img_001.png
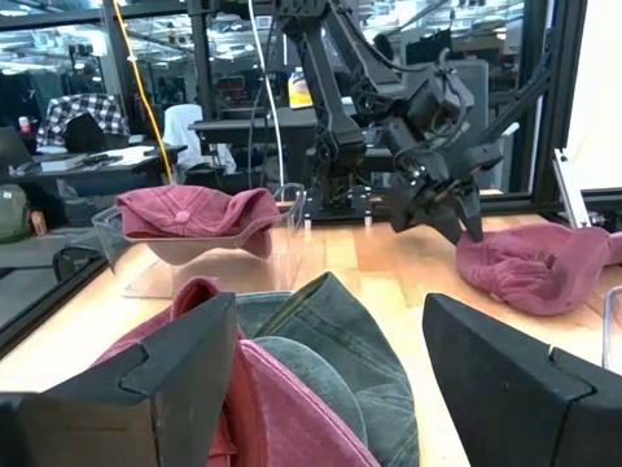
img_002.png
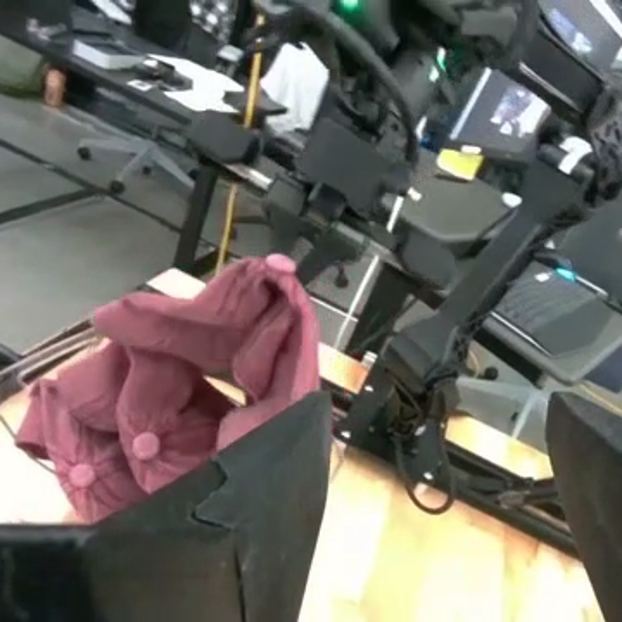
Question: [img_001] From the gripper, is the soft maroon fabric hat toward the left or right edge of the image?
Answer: Right

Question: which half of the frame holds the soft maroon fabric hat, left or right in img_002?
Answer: Left

